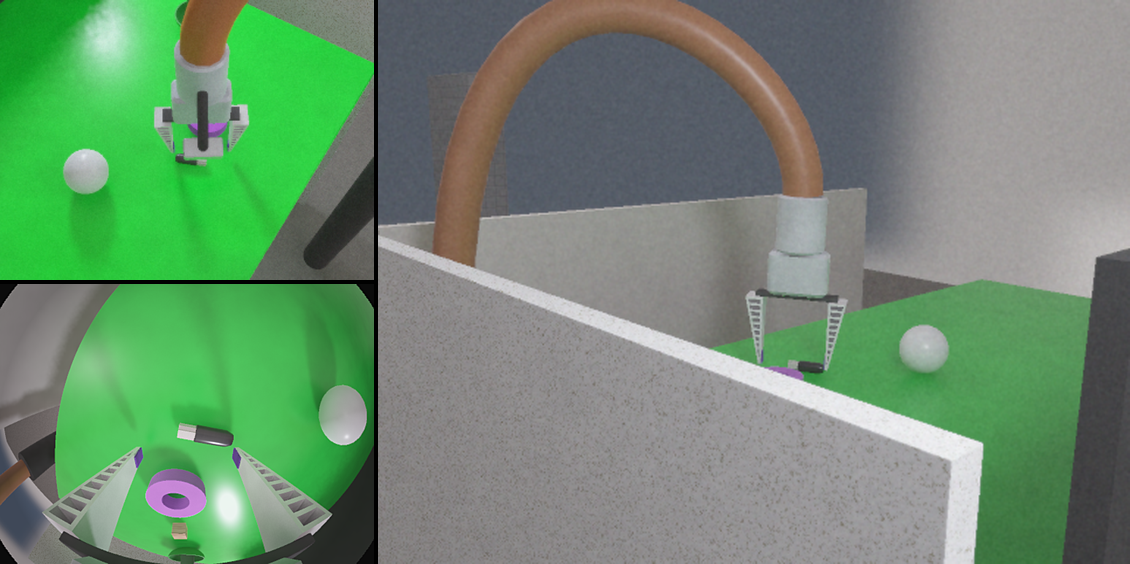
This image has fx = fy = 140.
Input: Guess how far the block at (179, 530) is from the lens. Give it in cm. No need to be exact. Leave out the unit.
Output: 17
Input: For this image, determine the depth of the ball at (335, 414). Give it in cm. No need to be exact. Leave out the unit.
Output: 8
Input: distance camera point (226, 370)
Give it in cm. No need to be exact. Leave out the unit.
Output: 11
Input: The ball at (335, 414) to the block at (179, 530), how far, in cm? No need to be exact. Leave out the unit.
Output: 25
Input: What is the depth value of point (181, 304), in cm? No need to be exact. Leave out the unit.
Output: 9
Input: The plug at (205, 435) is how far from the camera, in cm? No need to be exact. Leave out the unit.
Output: 11
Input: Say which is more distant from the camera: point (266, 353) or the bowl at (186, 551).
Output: bowl at (186, 551)
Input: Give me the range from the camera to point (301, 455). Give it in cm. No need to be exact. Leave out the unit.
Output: 13
